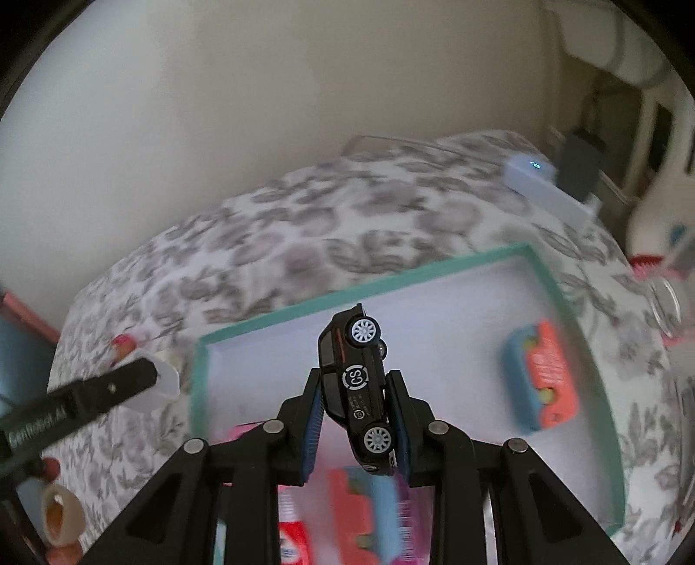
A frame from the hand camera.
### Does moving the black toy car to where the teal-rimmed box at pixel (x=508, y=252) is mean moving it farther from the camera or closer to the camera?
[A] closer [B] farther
[B] farther

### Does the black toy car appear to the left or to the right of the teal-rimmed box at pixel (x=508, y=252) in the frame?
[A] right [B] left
[B] left

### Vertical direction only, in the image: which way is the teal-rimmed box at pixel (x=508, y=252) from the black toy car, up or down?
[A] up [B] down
[A] up

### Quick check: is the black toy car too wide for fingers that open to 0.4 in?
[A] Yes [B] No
[A] Yes

